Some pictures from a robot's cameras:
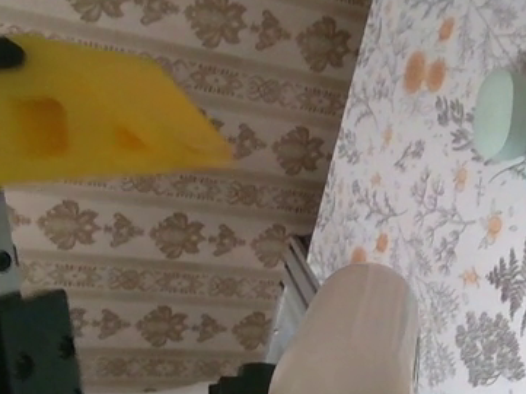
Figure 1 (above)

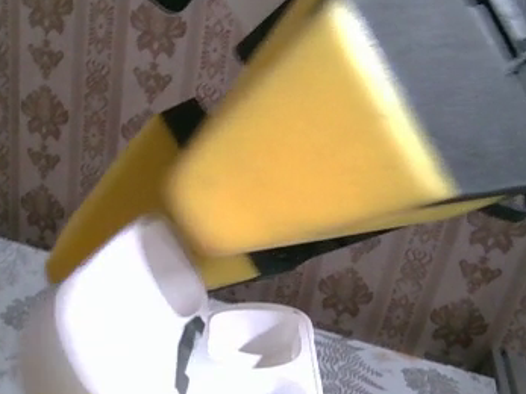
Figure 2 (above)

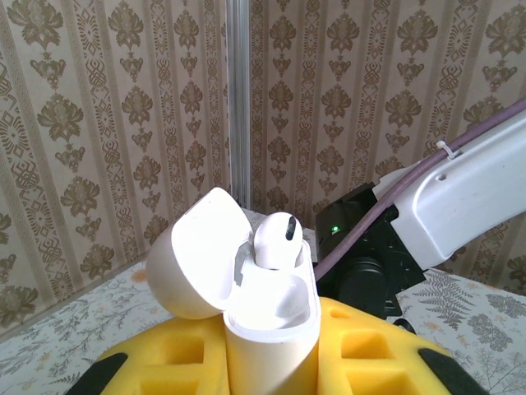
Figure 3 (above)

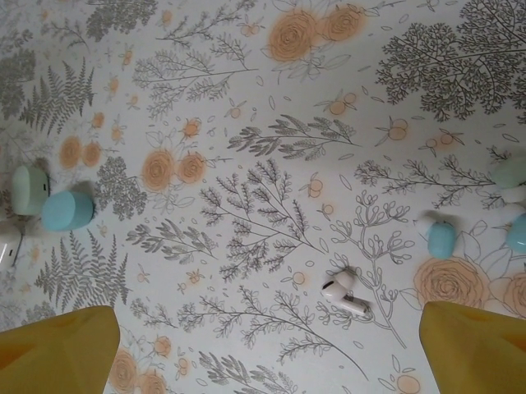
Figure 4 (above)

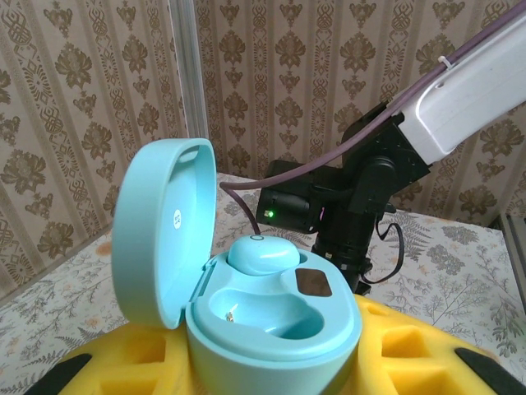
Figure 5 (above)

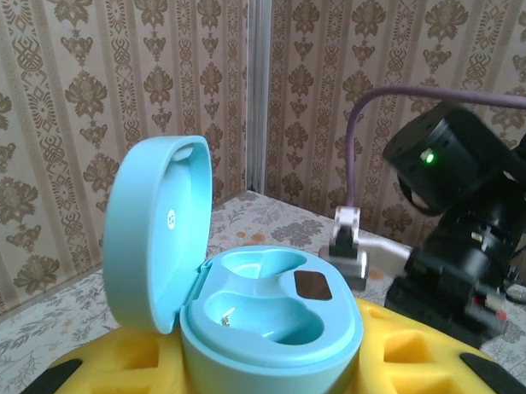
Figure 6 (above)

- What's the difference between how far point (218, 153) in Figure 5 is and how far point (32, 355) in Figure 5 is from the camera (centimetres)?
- 48.7 cm farther.
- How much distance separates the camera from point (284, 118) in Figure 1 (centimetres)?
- I'd estimate 74.5 cm.
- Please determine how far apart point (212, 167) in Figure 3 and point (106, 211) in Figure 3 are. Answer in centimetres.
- They're about 29.9 cm apart.
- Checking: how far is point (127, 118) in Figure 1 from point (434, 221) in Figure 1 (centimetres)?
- They're about 39.0 cm apart.
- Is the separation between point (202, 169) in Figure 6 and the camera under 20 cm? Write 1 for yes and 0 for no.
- 1
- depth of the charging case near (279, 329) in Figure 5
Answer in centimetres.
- Roughly 7.2 cm from the viewpoint.
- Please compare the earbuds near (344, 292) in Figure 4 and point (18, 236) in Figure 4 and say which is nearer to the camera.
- The earbuds near (344, 292) in Figure 4 is the nearer one.
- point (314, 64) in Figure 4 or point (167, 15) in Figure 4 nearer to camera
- Point (314, 64) in Figure 4.
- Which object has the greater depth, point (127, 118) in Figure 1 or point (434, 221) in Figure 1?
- Point (434, 221) in Figure 1.
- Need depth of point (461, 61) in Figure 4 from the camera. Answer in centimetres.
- It's roughly 20.6 cm from the lens.
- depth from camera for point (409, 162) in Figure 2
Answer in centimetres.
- Close to 8.6 cm.
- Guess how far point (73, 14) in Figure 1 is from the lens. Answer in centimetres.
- About 65.6 cm from the camera.
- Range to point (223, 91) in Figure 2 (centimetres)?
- It's roughly 69.0 cm from the lens.
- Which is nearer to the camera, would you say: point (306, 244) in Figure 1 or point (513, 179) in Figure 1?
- Point (513, 179) in Figure 1, it seems.
